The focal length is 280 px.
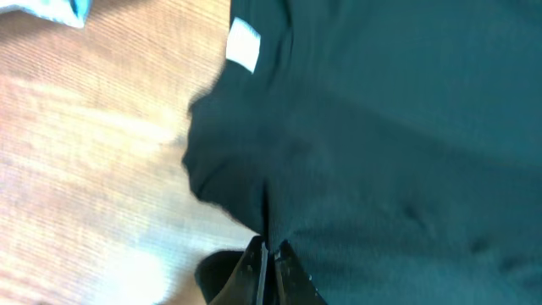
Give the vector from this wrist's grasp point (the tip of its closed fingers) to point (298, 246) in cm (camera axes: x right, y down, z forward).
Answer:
(2.9, 6.3, 19.2)

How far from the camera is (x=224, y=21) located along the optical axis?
0.29m

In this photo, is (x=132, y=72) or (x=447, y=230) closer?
(x=132, y=72)

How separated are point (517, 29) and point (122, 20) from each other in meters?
0.45

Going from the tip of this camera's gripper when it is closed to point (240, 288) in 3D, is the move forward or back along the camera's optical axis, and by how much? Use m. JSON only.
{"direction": "back", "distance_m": 0.035}

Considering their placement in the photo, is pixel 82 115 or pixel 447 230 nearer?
pixel 82 115

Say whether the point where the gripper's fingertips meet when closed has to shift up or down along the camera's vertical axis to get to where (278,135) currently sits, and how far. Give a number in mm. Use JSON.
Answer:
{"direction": "up", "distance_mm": 52}

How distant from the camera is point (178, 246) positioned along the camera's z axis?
11.00 inches

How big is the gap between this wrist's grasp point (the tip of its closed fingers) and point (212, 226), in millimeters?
203

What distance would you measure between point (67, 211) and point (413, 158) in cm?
36.7

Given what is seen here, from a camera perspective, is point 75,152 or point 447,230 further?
point 447,230

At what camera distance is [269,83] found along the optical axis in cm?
29.8

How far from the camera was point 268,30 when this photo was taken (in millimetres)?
299

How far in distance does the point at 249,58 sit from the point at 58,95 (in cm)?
19.4

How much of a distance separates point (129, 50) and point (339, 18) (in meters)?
0.23

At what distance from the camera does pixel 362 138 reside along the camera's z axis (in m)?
0.30

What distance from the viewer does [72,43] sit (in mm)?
272

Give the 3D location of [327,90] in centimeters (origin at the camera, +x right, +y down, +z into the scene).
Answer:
(6.1, -6.9, 30.2)

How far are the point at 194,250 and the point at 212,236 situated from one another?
23 millimetres

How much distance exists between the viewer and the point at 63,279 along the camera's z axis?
0.26m

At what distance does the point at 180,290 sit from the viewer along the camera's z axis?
0.28 m

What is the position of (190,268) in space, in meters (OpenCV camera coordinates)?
(-0.084, 0.118, 0.280)

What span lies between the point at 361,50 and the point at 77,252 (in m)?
0.36

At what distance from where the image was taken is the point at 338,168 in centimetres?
29.8

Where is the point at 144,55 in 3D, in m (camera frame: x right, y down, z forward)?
(-0.131, -0.100, 0.281)
